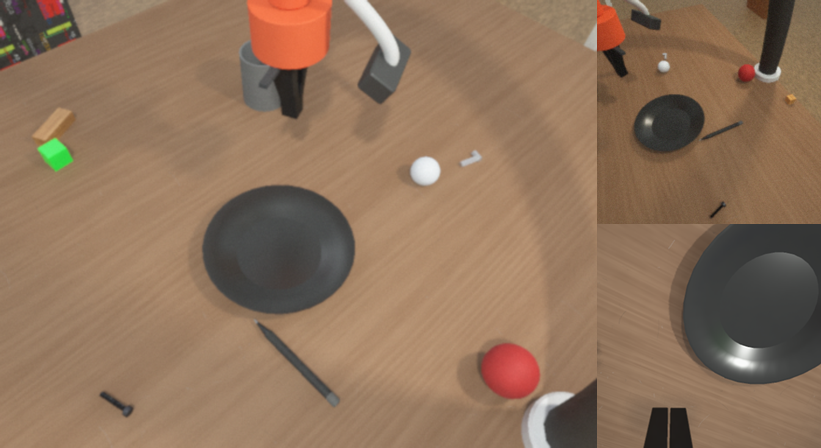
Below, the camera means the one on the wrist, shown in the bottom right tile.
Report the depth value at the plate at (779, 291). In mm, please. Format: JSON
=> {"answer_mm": 233}
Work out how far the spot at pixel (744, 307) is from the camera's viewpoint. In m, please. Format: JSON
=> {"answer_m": 0.234}
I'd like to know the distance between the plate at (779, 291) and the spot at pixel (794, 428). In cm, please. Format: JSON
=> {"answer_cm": 23.5}
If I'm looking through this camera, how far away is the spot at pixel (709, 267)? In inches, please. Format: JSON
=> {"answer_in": 7.8}
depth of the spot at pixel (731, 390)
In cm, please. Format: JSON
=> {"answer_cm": 29.0}
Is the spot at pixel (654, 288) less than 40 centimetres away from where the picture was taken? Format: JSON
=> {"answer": true}
